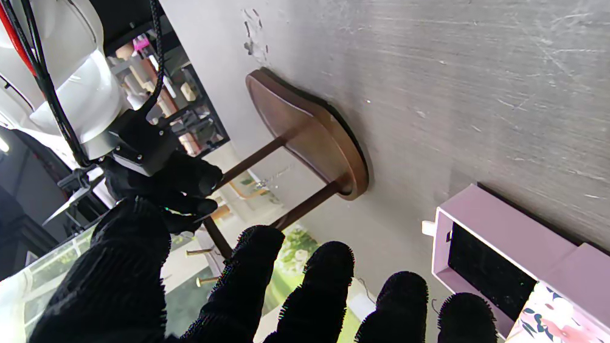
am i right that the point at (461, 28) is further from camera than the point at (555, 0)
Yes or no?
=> Yes
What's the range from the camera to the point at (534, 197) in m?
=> 0.192 meters
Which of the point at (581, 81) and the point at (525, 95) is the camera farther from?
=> The point at (525, 95)
